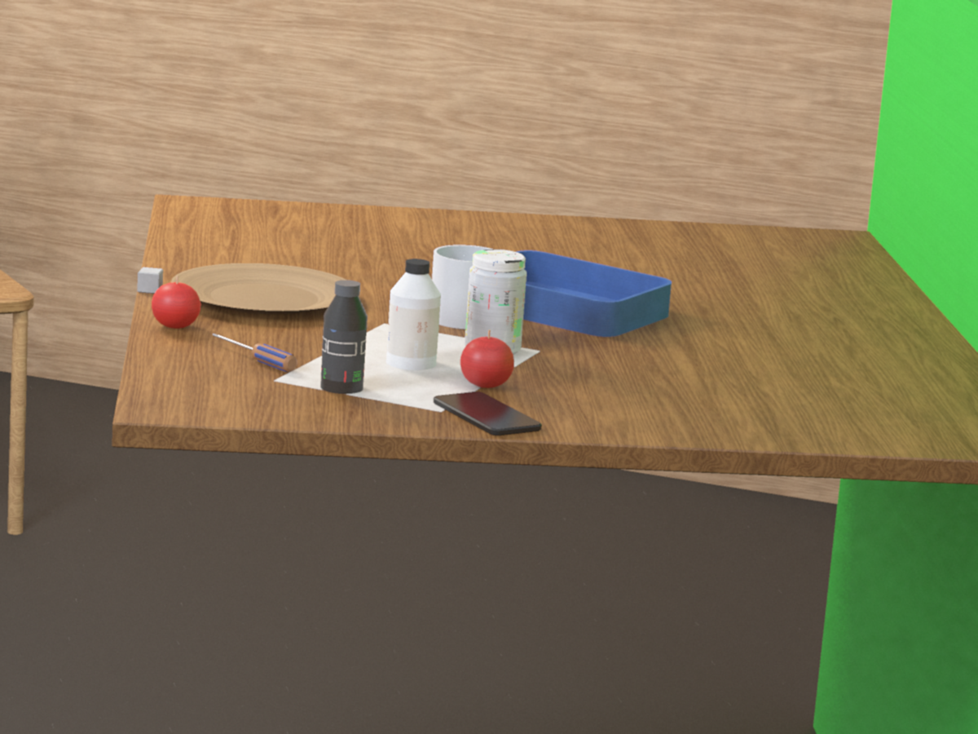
Query: How far does the phone @ [487, 413] lie from the point of view of this shot?
Result: 10.6 feet
Query: How far is the cube @ [149, 280] from where the picture was taken?
Result: 12.1 feet
Query: Is pixel [543, 351] nearer to the point the photo was taken from than pixel [291, 717]?
Result: yes
Query: the camera and the tray @ [592, 284] less than 30 feet apart?
Result: yes
Query: How much further from the lens than pixel [357, 329] is pixel [616, 211]?
Result: 8.1 feet
Query: Say the depth of the bottle @ [414, 319].
Result: 11.2 feet
Query: Looking at this photo, would you say pixel [332, 285] is nearer to the camera than pixel [133, 290]?
Result: yes
